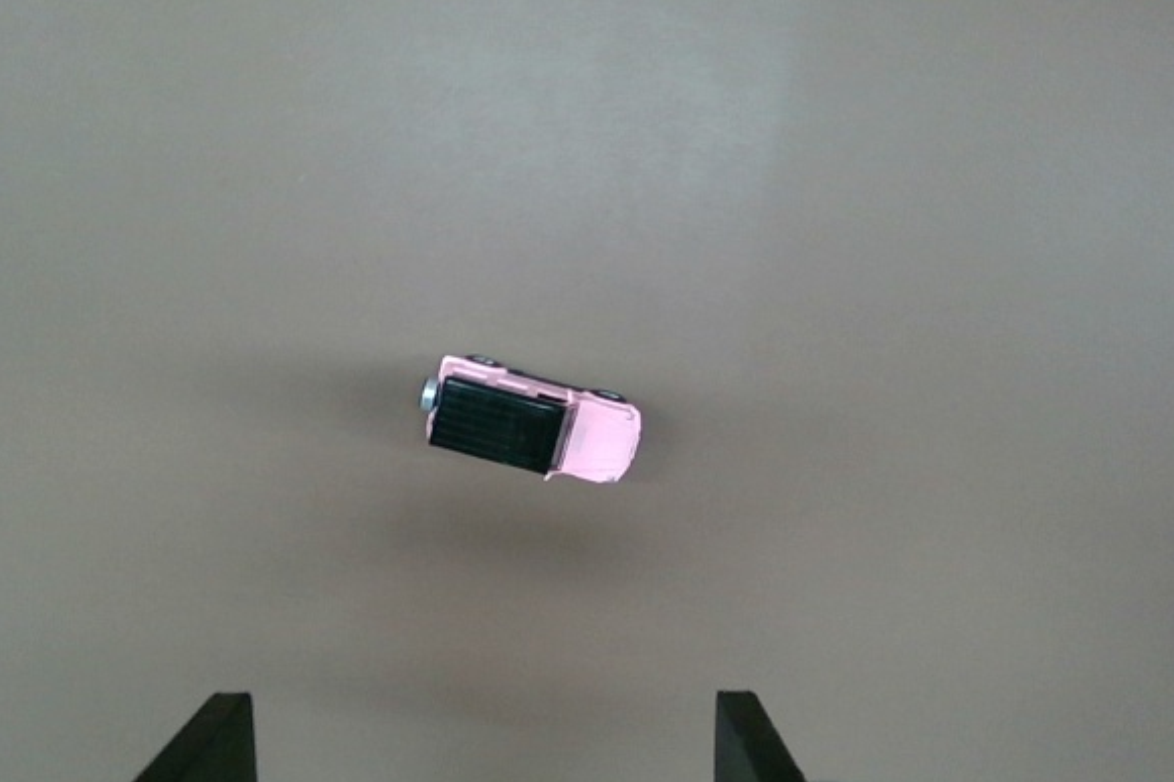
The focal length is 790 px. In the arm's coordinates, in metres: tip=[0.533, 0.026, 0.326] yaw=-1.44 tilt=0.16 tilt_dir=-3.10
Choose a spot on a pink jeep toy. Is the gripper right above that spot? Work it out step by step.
Pink jeep toy: at (500, 413)
Spot straight below the gripper: (524, 393)
Gap right in the image ≈ -0.014 m
Gap up in the image ≈ -0.010 m
Image right, in the arm's axes = (cos(yaw), sin(yaw)) = (cos(-1.44), sin(-1.44)) = (0.130, -0.991)
Image up, in the arm's axes = (-sin(yaw), cos(yaw)) = (0.991, 0.130)
Move = gap right × image right + gap up × image up = -0.014 × (0.130, -0.991) + (-0.010) × (0.991, 0.130) = (-0.012, 0.013) m
Target = tip + move = (0.533, 0.026) + (-0.012, 0.013) = (0.521, 0.039) m
Distance to move = √((-0.012)² + 0.013²) = 0.018 m
Lined up (within 0.02 m)? 0.018 < 0.02, so yes
